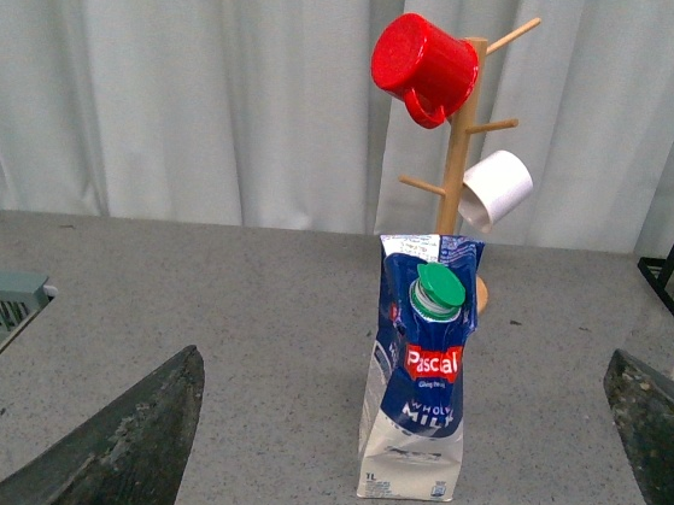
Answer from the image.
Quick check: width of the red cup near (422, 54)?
Around 0.095m.
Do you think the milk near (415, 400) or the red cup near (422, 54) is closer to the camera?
The milk.
